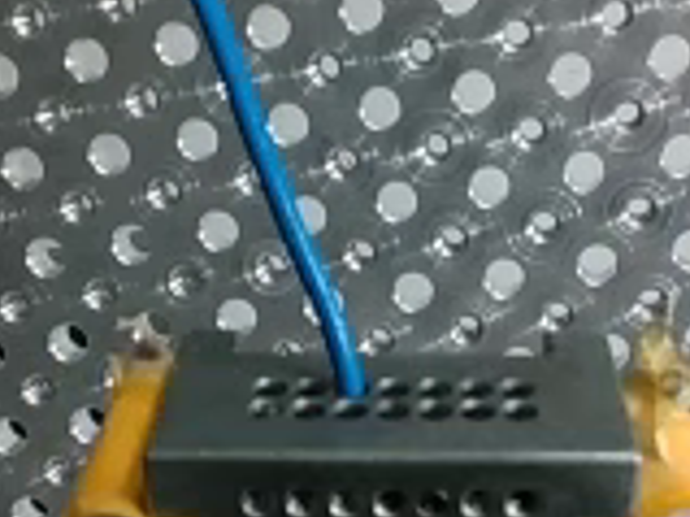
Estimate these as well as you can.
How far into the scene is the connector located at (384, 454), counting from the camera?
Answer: The connector located at (384, 454) sits about 11.9 cm away.
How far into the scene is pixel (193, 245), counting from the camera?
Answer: Pixel (193, 245) sits about 28.4 cm away.
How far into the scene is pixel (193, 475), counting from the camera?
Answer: Pixel (193, 475) sits about 12.0 cm away.
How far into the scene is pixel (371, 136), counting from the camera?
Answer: Pixel (371, 136) sits about 27.2 cm away.
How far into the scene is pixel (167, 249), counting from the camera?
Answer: Pixel (167, 249) sits about 28.5 cm away.
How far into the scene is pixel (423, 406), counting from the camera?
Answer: Pixel (423, 406) sits about 12.6 cm away.
